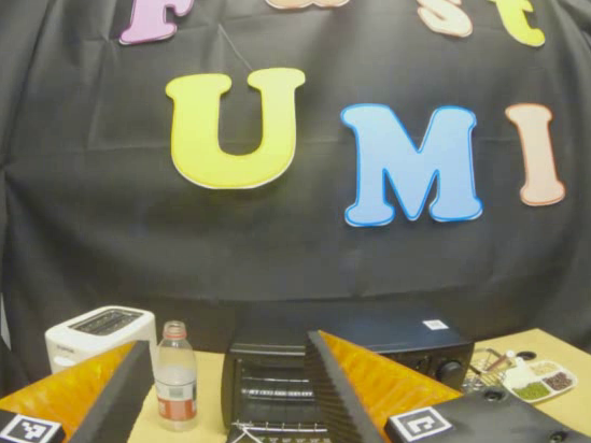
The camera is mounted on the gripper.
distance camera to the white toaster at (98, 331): 48.6 cm.
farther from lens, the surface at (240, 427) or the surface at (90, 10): The surface at (90, 10).
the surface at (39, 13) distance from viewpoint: 74.5 cm.
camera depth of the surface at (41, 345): 77.0 cm.
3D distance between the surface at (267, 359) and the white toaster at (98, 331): 29.4 cm.
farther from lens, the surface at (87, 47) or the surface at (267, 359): The surface at (87, 47).
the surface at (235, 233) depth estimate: 79.2 cm.
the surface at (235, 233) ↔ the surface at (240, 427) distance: 48.8 cm.
